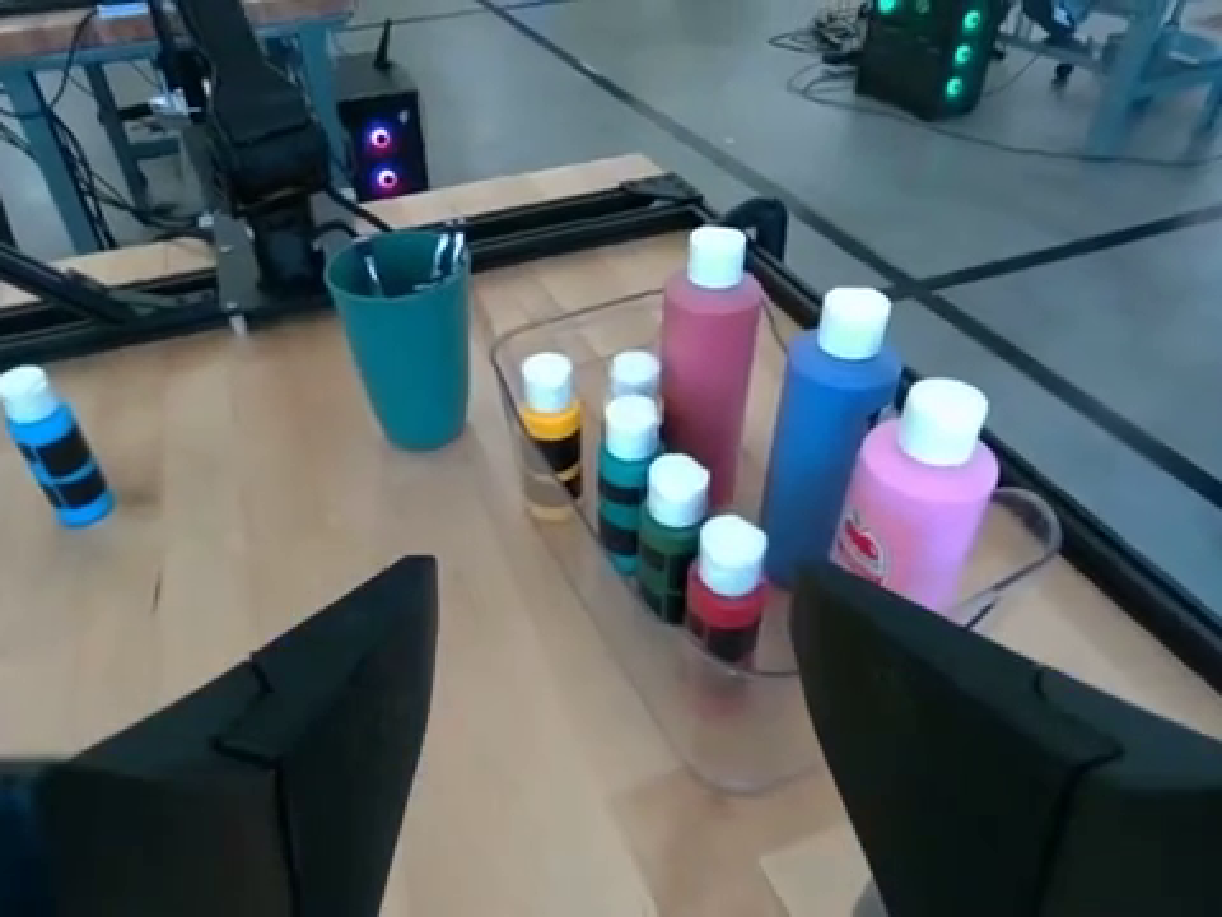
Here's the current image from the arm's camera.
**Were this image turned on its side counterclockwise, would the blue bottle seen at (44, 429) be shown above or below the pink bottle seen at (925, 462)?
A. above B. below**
B.

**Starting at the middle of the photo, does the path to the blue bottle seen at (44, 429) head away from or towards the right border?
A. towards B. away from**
B.

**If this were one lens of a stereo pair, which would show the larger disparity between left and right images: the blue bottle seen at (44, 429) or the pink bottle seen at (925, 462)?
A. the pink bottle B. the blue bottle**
A.

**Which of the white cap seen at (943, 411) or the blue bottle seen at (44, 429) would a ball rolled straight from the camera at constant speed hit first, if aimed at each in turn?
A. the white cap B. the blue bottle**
A.

